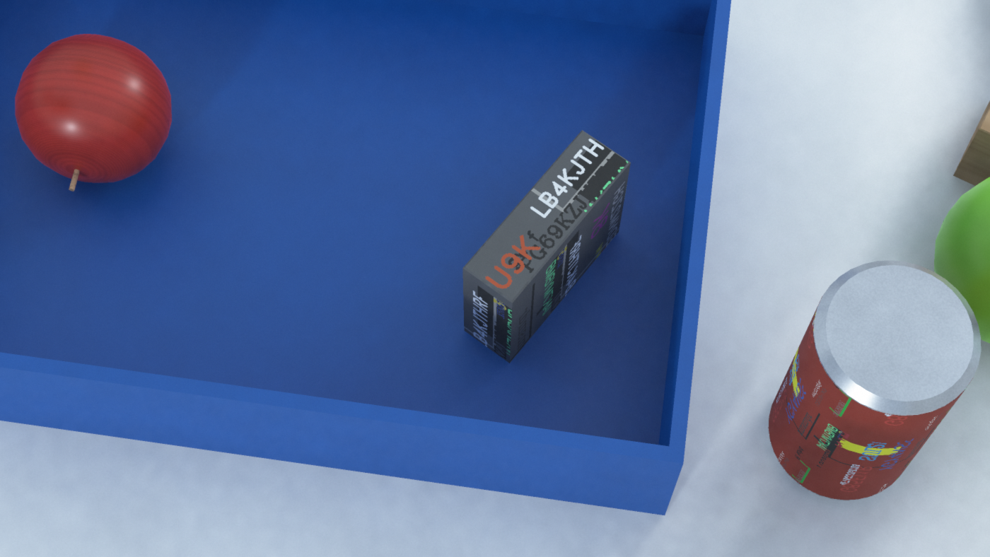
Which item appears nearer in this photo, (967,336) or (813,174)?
(967,336)

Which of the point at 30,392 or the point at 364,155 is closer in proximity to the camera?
the point at 30,392

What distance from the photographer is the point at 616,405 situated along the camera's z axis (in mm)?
768

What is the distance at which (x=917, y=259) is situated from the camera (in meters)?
0.803

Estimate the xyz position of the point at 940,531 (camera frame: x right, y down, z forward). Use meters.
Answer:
(0.200, 0.113, 0.747)

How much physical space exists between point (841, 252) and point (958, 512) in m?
0.136

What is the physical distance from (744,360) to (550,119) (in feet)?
0.512

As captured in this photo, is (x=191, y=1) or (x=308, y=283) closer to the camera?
(x=308, y=283)

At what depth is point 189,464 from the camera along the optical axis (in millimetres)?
757

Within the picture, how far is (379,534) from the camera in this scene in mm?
745

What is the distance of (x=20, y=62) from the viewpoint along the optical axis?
33.10 inches

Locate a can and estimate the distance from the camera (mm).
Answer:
(872, 378), 647 mm

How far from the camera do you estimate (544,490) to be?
0.742 m

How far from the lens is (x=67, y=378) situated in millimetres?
697

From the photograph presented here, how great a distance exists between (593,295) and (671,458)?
0.424 ft

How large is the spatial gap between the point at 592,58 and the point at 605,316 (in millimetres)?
142

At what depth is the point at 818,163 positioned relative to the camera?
82.4 centimetres

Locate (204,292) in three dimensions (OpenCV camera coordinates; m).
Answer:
(-0.137, 0.007, 0.789)
